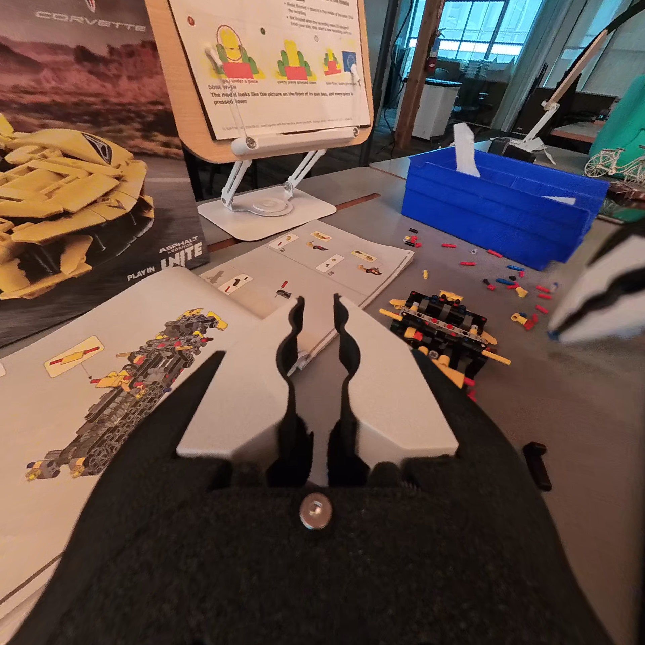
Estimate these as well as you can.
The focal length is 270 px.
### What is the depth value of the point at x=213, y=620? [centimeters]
3.8 cm

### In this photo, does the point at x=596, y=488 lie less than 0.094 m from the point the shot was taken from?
No

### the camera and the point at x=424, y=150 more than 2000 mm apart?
Yes

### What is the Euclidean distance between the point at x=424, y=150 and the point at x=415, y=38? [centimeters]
265.0 cm

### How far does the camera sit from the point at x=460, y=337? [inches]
9.8 in

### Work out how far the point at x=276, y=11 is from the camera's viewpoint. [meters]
0.324 m

